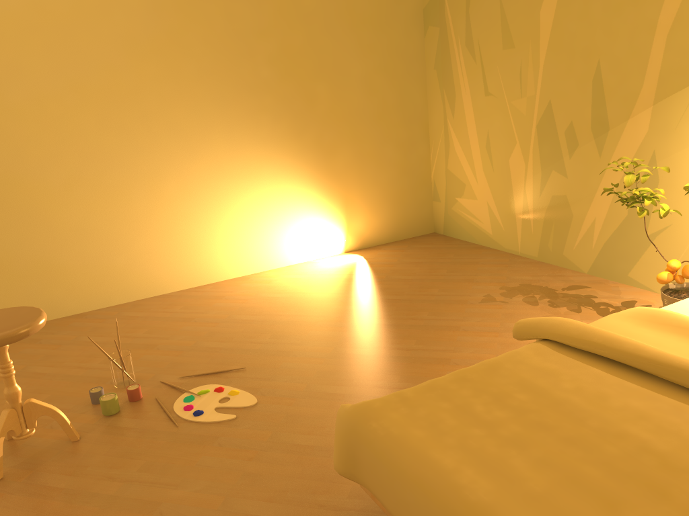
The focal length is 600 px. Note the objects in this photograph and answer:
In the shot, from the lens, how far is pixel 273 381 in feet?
8.99

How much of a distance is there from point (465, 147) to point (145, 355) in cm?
278

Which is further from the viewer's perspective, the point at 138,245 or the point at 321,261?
the point at 321,261

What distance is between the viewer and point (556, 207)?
3874 millimetres

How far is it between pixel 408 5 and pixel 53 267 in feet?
10.5

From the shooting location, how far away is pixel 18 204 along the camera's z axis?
3.63 meters

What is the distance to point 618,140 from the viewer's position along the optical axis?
337 centimetres

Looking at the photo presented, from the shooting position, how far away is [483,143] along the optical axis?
437cm

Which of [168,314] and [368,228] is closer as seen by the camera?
[168,314]

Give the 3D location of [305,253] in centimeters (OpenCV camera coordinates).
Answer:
(-30, -3, 461)

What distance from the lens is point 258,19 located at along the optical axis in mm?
4087

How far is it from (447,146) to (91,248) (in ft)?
9.00

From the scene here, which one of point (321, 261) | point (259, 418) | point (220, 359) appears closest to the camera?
point (259, 418)

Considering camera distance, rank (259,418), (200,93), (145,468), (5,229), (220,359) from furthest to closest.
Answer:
(200,93) → (5,229) → (220,359) → (259,418) → (145,468)

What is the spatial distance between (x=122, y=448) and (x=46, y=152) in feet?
7.06

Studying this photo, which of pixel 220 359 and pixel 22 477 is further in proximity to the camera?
pixel 220 359

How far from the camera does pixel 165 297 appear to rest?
4077 mm

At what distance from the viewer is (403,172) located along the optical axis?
16.0ft

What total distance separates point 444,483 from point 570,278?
8.94 ft

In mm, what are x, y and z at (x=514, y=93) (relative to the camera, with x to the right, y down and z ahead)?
(1138, -1102, 3998)

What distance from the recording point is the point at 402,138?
15.8 ft

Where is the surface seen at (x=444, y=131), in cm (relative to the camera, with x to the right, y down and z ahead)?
(79, -101, 474)

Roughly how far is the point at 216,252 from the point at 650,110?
2.87 m
